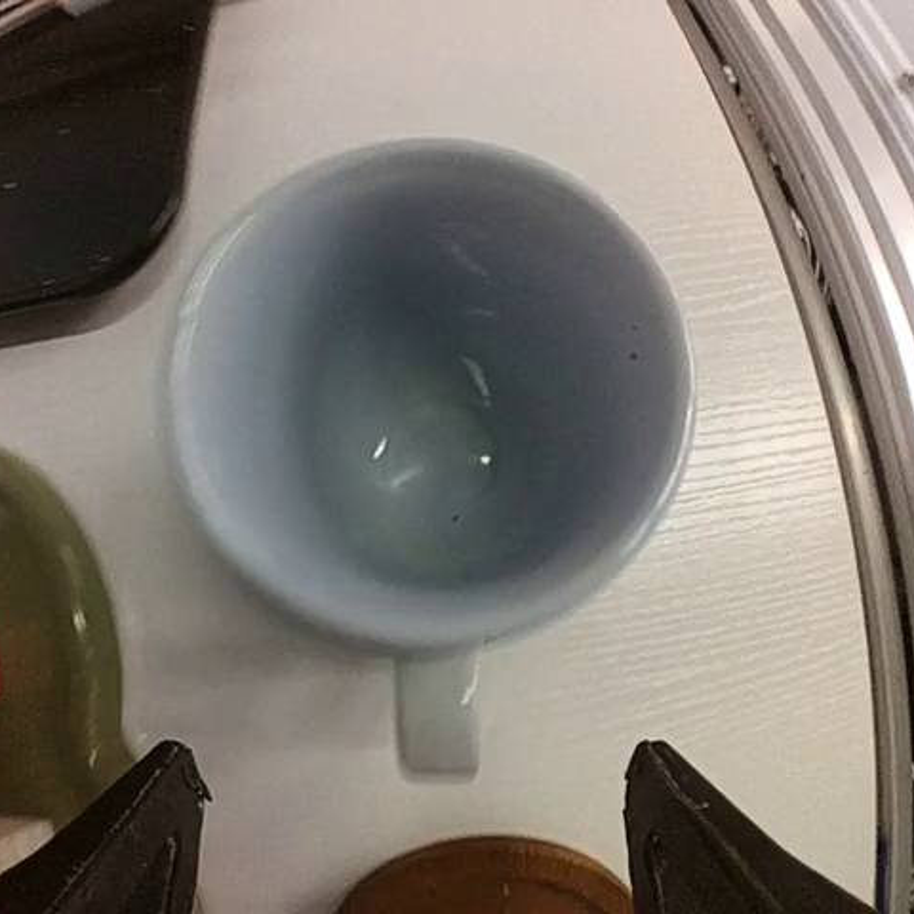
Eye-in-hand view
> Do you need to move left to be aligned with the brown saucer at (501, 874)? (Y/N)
N
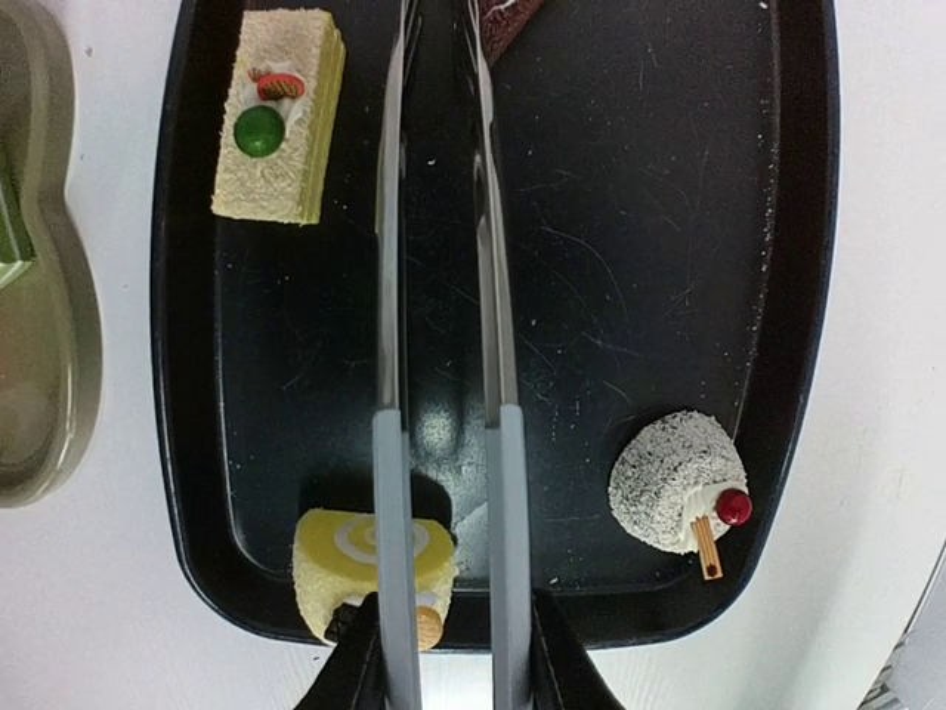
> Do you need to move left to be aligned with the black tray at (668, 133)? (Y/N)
N
